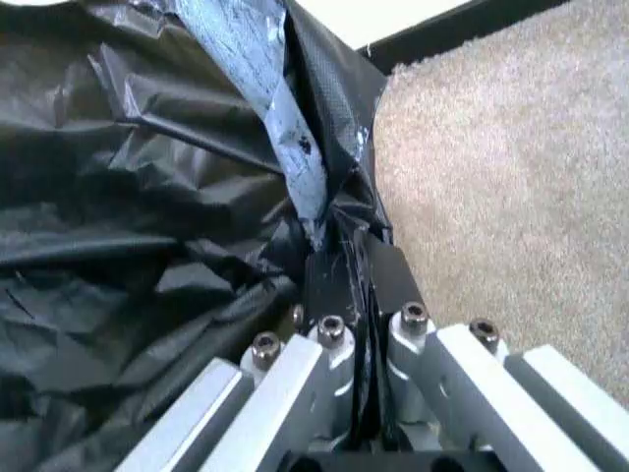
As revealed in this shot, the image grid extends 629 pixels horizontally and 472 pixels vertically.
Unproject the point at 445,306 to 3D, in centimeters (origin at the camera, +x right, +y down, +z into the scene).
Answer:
(15.6, 5.9, 37.2)

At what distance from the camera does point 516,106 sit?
1.506 feet

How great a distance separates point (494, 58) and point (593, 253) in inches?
10.80

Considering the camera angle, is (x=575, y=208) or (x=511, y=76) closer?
(x=575, y=208)

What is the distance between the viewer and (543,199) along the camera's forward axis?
0.394m

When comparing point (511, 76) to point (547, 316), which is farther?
point (511, 76)

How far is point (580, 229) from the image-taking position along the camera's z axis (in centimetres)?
36.7

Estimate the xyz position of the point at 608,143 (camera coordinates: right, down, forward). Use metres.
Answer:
(0.374, -0.090, 0.398)

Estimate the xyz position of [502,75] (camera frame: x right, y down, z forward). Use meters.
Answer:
(0.294, -0.189, 0.488)

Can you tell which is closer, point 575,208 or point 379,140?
point 575,208

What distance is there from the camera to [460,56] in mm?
527

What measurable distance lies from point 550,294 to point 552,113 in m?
0.210

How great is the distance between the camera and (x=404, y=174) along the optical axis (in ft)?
1.533

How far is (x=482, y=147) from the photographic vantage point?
45.0 cm

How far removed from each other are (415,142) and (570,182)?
0.646 ft

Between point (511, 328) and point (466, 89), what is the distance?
0.961 ft

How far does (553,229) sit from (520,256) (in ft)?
0.156

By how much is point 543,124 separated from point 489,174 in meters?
0.096

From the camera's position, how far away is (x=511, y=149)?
1.426 ft

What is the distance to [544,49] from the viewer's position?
48.4 centimetres

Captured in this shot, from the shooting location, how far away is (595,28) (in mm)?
469
